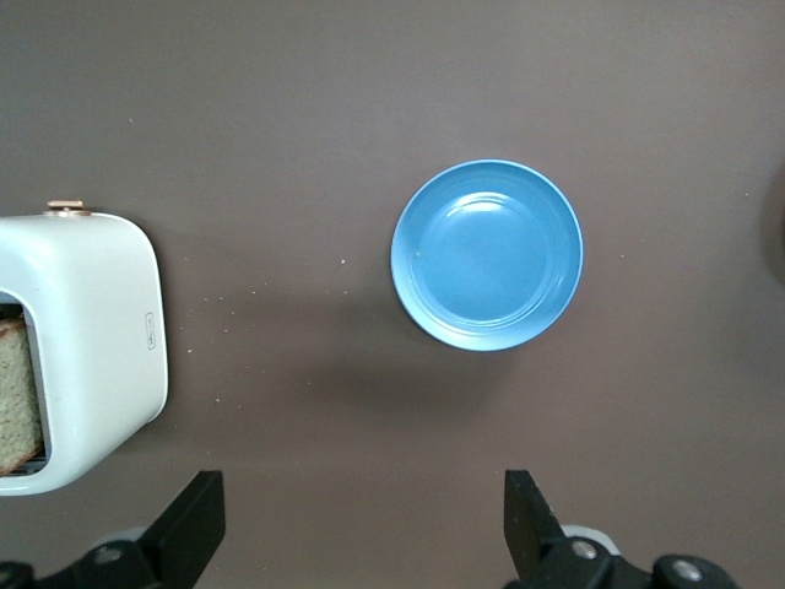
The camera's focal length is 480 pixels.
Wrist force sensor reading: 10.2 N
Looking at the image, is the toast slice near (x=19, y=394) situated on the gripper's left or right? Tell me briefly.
Horizontally, the toast slice near (x=19, y=394) is offset from the gripper to the left.
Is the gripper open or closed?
The gripper is open.
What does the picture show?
A blue plate sits on a brownish-grey surface beside a white toaster with bread in it, with black gripper fingers at the bottom edge.
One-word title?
Breakfast
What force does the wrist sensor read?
The wrist force sensor reads 10.2 N.
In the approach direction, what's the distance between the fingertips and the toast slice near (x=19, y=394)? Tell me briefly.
The axial distance from the jaws to the toast slice near (x=19, y=394) is 191 mm.
